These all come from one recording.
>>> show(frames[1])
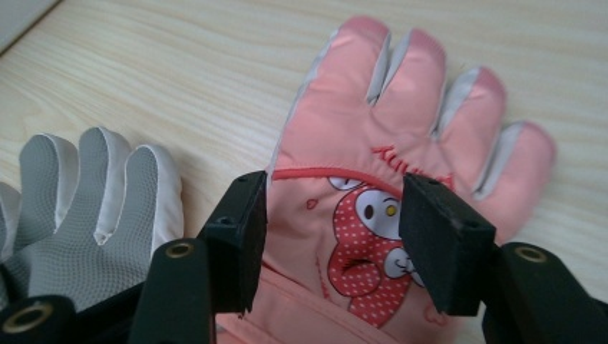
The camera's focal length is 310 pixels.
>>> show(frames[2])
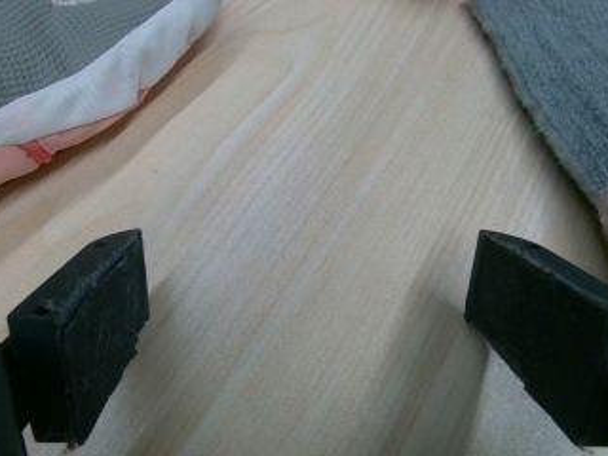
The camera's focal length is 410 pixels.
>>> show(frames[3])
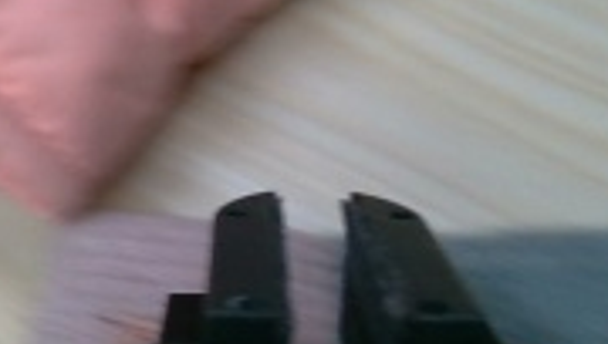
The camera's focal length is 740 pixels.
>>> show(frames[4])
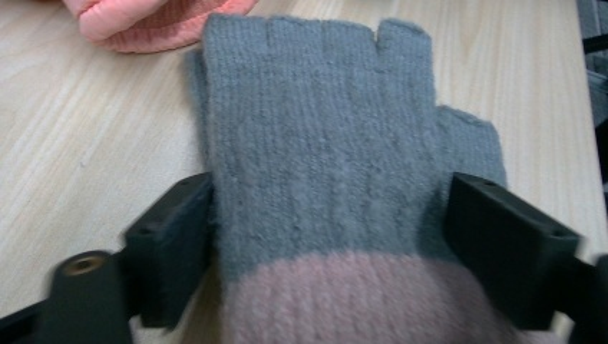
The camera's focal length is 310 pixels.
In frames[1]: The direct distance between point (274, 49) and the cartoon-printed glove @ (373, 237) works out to 5.9 inches.
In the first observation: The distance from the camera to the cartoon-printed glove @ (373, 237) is 4.3 inches.
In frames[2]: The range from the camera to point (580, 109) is 5.2 inches.
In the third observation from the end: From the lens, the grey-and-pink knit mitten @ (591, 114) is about 5.1 inches away.
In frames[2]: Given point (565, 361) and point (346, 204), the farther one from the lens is point (346, 204).
